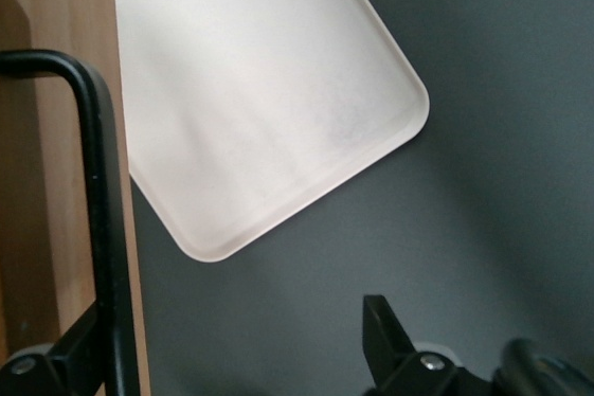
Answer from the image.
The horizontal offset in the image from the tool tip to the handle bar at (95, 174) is 41 mm to the left.
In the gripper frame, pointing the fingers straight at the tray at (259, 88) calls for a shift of 4 mm to the right and 92 mm up.
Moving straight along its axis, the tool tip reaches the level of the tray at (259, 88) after 237 mm.
